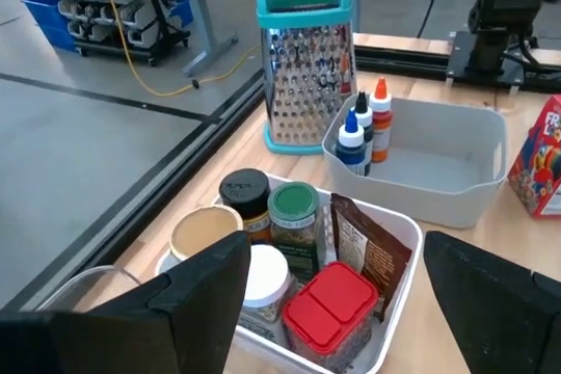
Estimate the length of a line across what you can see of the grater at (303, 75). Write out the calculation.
True size ~ 12.0 cm
Edges: (265, 78), (354, 73)
Size in the image = sqrt((354 - 265)**2 + (78 - 73)**2) = 89 px
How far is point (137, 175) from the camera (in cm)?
184.1
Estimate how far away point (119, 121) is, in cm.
223.7
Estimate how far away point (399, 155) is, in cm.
48.2
